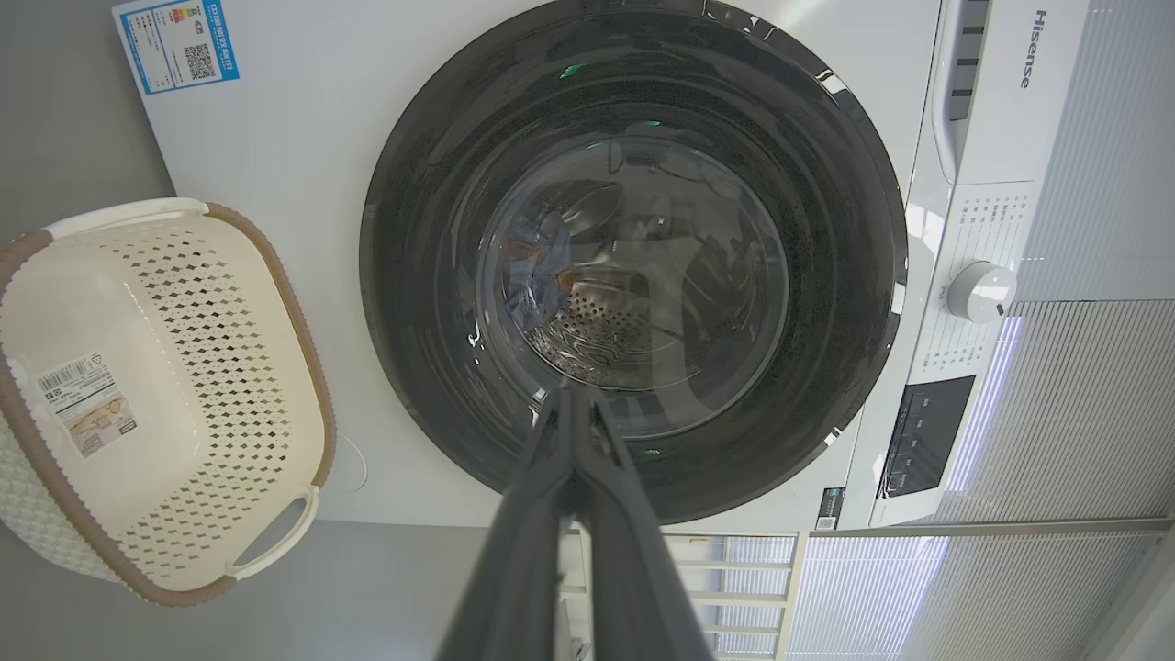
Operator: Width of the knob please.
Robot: 4.6 centimetres
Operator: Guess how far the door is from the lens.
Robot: 36.8 centimetres
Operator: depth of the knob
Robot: 34.6 centimetres
